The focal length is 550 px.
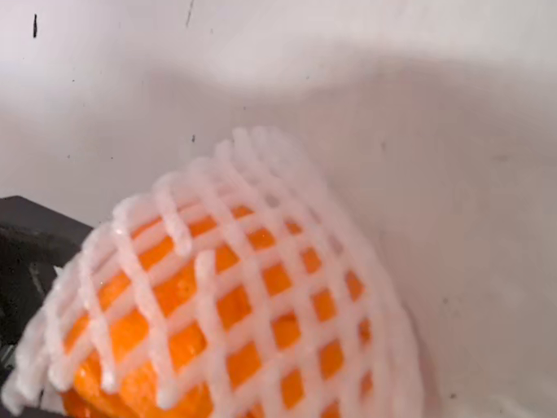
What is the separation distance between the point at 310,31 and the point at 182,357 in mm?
99

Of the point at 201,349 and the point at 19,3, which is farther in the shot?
the point at 19,3

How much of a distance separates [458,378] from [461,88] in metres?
0.060

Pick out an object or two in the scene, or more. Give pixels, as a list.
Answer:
- white foam net (276, 220)

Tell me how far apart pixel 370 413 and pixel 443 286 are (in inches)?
1.38

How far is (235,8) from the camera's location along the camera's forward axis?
188 mm

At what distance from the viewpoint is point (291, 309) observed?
11.2cm

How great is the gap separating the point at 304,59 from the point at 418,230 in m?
0.057

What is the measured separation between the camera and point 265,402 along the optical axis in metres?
0.104

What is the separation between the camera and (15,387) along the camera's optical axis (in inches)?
4.10

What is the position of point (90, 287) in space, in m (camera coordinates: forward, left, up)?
(0.110, 0.040, -0.015)

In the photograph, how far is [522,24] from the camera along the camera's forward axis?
0.124 metres

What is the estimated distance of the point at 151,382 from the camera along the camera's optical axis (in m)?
0.101

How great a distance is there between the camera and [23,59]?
35.4 centimetres

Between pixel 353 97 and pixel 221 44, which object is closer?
pixel 353 97

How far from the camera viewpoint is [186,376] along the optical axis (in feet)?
0.332

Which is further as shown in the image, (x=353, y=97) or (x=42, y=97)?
(x=42, y=97)

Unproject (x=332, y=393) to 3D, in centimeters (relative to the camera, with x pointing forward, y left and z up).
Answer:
(11.1, -1.0, -3.4)
